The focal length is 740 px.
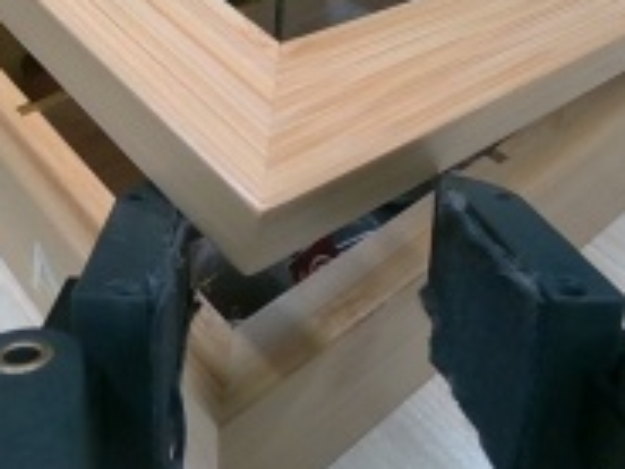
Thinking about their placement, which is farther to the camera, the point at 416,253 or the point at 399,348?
the point at 399,348

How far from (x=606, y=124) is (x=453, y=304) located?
99 millimetres

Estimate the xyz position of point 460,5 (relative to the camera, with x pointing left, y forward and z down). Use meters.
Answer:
(-0.023, 0.117, -0.036)

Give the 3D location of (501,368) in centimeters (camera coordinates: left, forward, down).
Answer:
(-1.9, 8.0, 1.4)

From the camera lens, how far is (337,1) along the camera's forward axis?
198 millimetres

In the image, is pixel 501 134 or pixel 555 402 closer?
pixel 555 402

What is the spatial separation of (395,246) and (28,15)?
6.8 cm

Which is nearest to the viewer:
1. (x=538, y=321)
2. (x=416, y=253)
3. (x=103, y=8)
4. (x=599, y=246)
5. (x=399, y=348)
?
(x=538, y=321)

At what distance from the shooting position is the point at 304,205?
80 millimetres

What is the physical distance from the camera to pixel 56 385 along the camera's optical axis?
6.2 cm

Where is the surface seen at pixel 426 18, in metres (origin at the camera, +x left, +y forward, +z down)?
(-0.017, 0.110, -0.032)

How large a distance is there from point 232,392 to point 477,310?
46 millimetres

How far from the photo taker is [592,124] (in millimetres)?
168

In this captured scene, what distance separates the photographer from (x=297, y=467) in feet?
0.543

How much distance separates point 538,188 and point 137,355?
108 mm

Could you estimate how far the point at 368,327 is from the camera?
12.5 centimetres

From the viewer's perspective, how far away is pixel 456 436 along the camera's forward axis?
0.197 metres

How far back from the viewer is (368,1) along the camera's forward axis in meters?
0.208

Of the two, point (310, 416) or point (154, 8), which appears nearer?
point (154, 8)

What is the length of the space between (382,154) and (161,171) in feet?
0.086

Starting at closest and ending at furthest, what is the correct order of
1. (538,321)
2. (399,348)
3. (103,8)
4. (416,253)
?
(538,321), (103,8), (416,253), (399,348)

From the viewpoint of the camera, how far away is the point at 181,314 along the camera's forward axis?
3.28 inches

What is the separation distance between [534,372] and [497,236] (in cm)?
1.6
